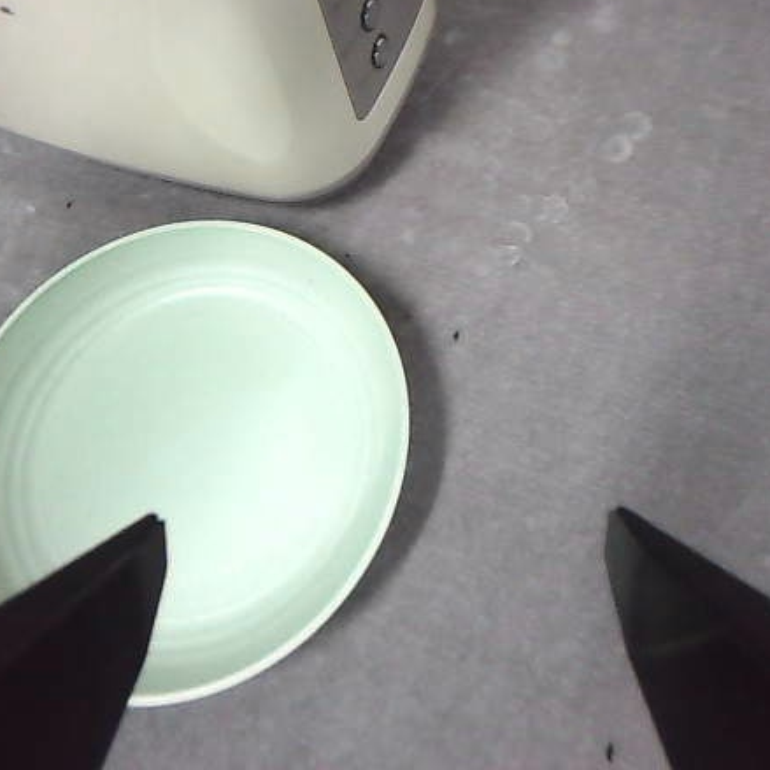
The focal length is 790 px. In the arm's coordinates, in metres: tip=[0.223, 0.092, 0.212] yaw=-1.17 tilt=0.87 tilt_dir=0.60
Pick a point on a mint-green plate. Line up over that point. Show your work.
Mint-green plate: at (14, 404)
Where the gripper would land: (505, 664)
Offset right in the picture: about -0.208 m
Offset up in the picture: about 0.109 m
Picture right, in the arm's axes = (cos(yaw), sin(yaw)) = (cos(-1.17), sin(-1.17)) = (0.390, -0.921)
Picture up, in the arm's axes = (-sin(yaw), cos(yaw)) = (0.921, 0.390)
Move = offset right * picture right + offset up * picture up = -0.208 * (0.390, -0.921) + 0.109 * (0.921, 0.390) = (0.019, 0.234) m
Target = tip + move = (0.223, 0.092) + (0.019, 0.234) = (0.242, 0.326) m
Length of the move = sqrt(0.019^2 + 0.234^2) = 0.235 m
Lined up already (within 0.02 m)? 0.235 >= 0.02, so no
